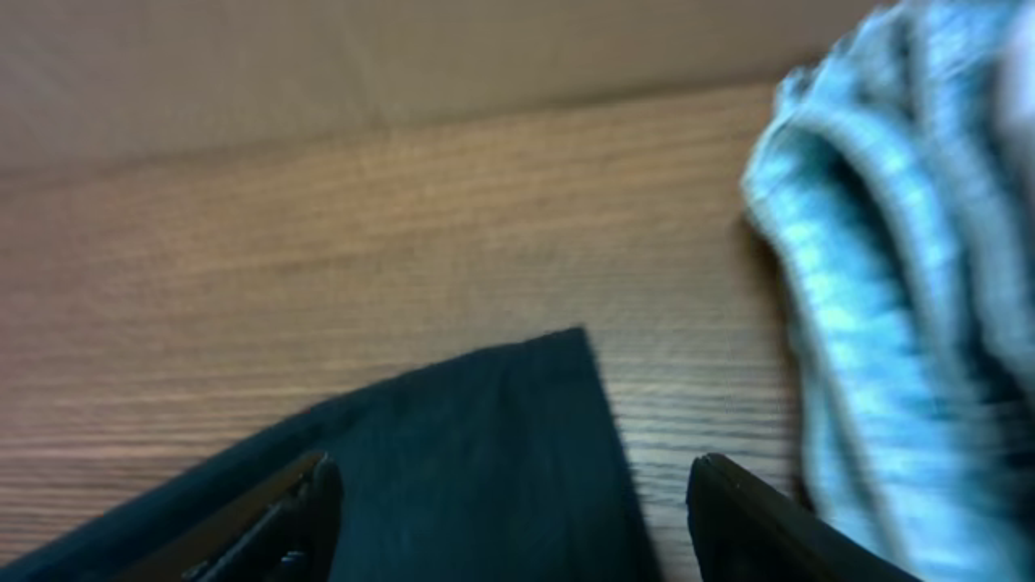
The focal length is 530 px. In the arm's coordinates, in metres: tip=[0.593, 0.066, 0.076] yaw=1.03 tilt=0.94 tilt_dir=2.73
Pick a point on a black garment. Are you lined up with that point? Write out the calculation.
Black garment: pixel (473, 445)
Where the gripper would land if lowered vertically: (556, 520)
Error right in the picture ≈ -0.028 m
Error up in the picture ≈ 0.024 m
Picture right, in the arm's axes = (cos(yaw), sin(yaw)) = (cos(1.03), sin(1.03)) = (0.515, 0.857)
Picture up, in the arm's axes = (-sin(yaw), cos(yaw)) = (-0.857, 0.515)
Move = error right × picture right + error up × picture up = -0.028 × (0.515, 0.857) + 0.024 × (-0.857, 0.515) = (-0.035, -0.012) m
New position = tip + move = (0.593, 0.066) + (-0.035, -0.012) = (0.558, 0.054) m
Distance to move = √((-0.035)² + (-0.012)²) = 0.037 m
Lined up (within 0.02 m)? 0.037 ≥ 0.02, so no
